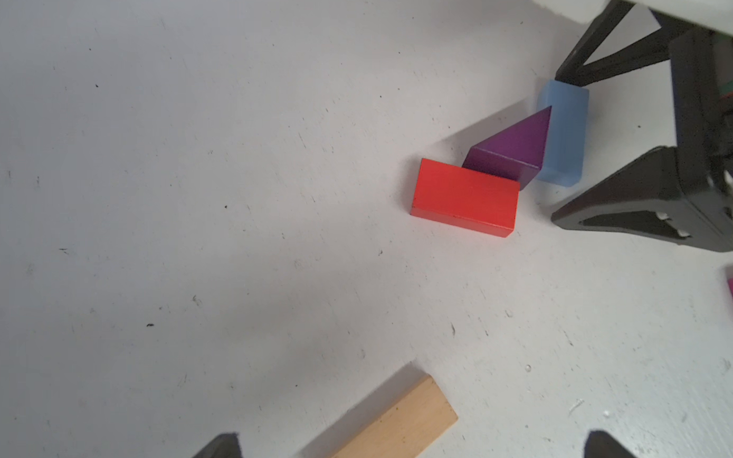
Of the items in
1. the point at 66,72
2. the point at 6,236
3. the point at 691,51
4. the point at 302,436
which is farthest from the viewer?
the point at 66,72

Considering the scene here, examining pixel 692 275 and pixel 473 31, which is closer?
pixel 692 275

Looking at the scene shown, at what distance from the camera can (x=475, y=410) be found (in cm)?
18.4

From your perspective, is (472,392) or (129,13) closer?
(472,392)

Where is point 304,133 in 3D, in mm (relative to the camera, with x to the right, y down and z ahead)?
(-38, -56, 224)

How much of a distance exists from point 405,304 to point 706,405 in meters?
0.177

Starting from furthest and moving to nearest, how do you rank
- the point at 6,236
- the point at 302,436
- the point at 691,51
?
the point at 6,236 → the point at 302,436 → the point at 691,51

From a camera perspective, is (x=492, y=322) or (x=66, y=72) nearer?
(x=492, y=322)

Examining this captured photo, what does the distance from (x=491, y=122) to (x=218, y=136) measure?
173 mm

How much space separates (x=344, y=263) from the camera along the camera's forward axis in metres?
0.202

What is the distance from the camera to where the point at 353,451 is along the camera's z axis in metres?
0.169

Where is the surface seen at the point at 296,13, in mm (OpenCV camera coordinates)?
(-47, -139, 249)

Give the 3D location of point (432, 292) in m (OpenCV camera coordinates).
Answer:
(0.038, 0.034, 0.199)

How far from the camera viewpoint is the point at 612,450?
7.7cm

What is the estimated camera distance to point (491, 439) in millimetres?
181

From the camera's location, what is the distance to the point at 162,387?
0.603 feet

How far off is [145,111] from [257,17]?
3.70 inches

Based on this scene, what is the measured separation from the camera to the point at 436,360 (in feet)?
0.622

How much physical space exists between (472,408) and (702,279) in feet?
0.529

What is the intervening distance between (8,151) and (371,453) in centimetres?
26.0

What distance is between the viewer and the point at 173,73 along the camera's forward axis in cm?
23.5

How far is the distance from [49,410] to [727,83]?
1.060 ft

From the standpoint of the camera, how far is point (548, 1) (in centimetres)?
12.6
